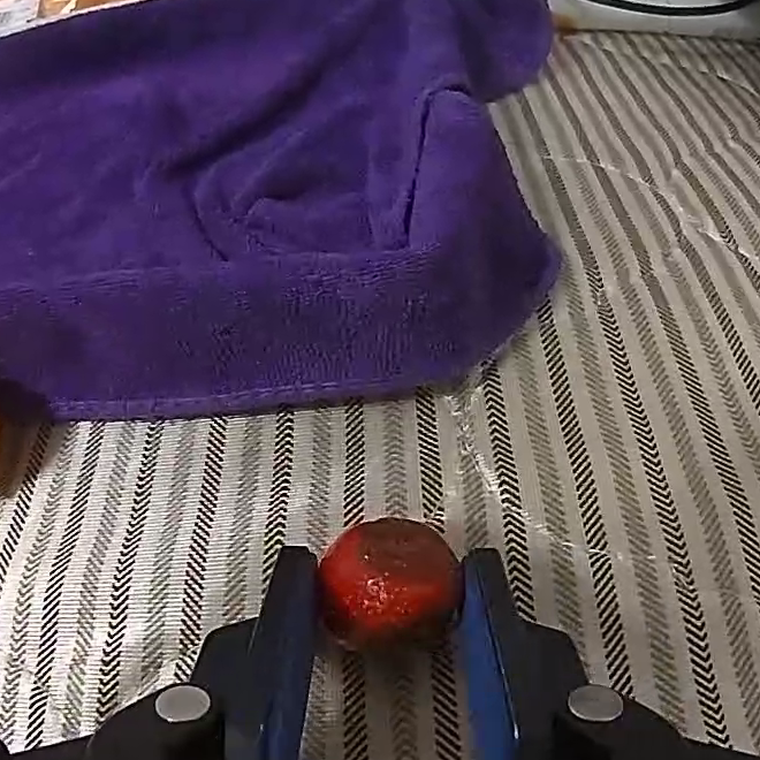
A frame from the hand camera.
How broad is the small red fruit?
2.3 centimeters.
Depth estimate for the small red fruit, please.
10.8 centimeters.
